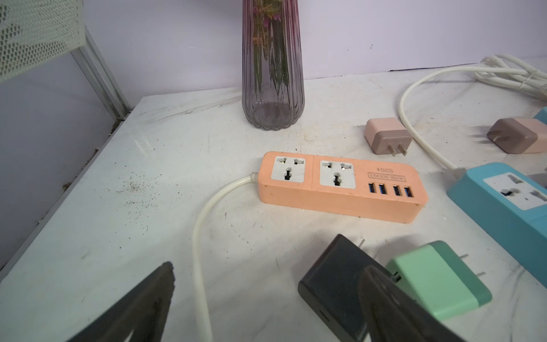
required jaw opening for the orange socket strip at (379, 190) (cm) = 5.6
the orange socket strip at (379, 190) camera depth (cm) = 18.0
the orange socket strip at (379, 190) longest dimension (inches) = 6.2
